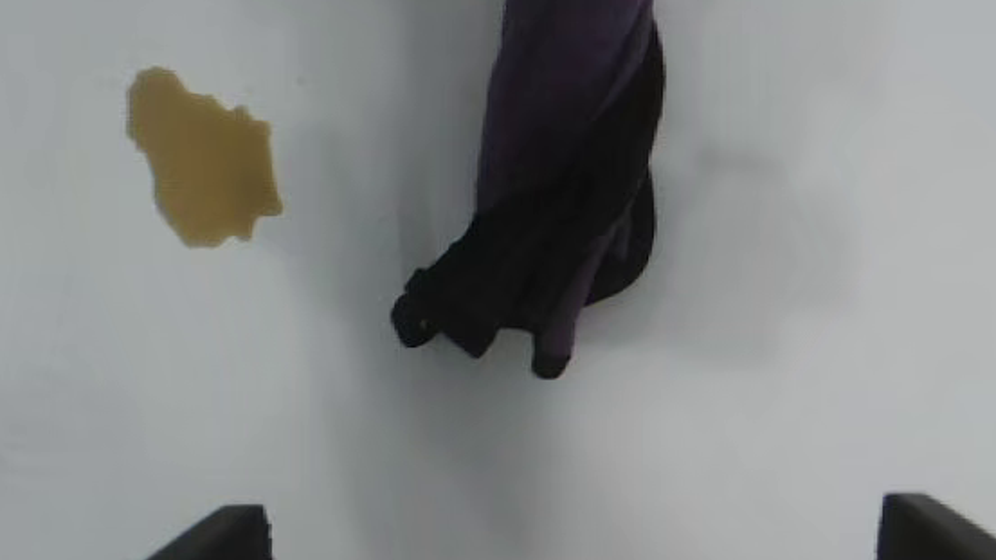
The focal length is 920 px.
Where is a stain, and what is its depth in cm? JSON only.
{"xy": [209, 152], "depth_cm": 32.7}
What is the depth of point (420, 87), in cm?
29.4
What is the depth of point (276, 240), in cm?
32.3
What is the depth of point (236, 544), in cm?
10.8
